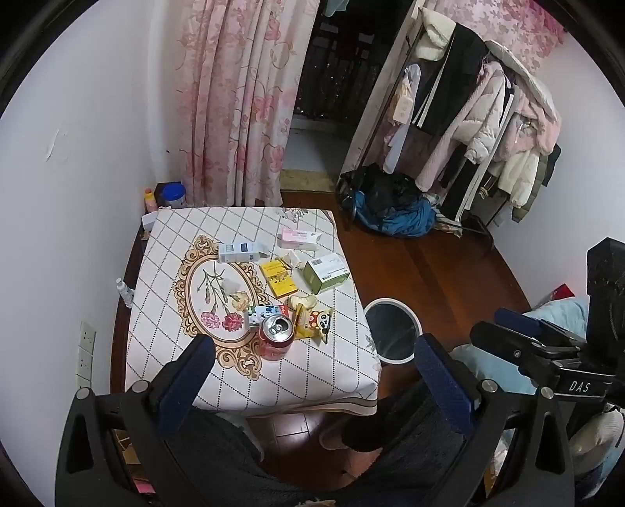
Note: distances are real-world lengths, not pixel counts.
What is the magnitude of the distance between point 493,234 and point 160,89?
107.02 inches

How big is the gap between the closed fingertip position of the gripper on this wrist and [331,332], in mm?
417

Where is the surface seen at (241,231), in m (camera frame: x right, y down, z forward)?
(-0.208, -0.096, 0.652)

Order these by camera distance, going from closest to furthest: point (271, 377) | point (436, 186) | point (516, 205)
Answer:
point (271, 377), point (516, 205), point (436, 186)

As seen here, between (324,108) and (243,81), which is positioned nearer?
(243,81)

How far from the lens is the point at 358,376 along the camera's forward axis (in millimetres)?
473

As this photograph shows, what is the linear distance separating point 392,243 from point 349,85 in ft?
6.879

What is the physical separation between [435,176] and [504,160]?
1.815 feet

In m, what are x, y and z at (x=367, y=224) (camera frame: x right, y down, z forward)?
(0.313, -0.246, 1.392)

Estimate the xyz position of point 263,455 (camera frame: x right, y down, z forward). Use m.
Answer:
(-0.177, 0.651, 0.616)

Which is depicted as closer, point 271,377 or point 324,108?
point 271,377

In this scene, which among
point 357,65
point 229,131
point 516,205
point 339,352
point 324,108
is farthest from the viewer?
point 324,108

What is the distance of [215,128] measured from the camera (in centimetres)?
88.2

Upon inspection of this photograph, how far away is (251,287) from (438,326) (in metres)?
1.045

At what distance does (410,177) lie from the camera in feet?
4.819

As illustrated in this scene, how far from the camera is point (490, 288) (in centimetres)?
147.3

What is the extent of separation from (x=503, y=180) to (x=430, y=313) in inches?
39.61

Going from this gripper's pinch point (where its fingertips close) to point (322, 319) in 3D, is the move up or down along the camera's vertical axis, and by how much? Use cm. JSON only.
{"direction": "down", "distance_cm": 7.7}

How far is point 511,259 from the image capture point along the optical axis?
1613 millimetres

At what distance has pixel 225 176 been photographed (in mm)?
1113

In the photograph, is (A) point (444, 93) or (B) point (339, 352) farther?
(A) point (444, 93)

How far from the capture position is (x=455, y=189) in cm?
127.0

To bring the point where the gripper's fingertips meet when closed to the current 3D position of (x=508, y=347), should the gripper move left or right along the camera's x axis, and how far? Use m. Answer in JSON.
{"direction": "right", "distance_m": 0.116}

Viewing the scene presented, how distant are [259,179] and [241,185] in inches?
4.21

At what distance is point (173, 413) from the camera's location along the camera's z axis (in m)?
0.066

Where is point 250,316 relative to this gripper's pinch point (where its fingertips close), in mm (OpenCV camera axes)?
(-131, 70, 341)

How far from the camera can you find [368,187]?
1369mm
